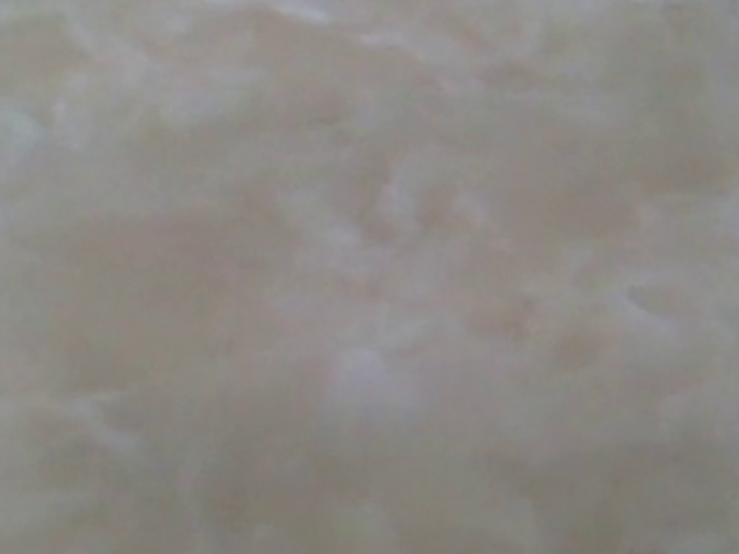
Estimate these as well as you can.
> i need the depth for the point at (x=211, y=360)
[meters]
~0.198 m.
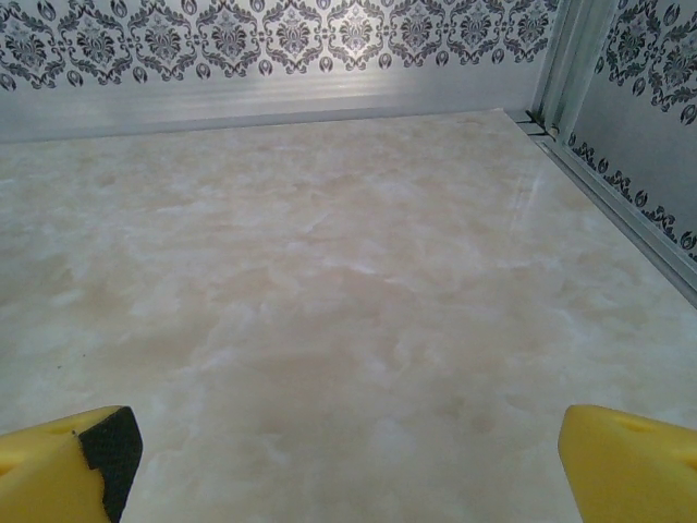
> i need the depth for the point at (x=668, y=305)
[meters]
~0.243 m.
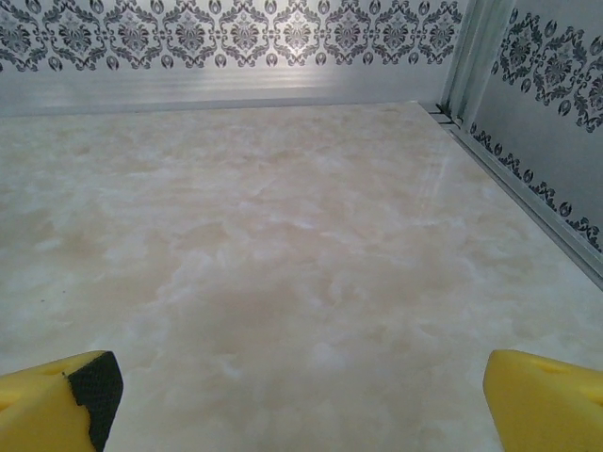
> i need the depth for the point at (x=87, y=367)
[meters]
~0.081 m.
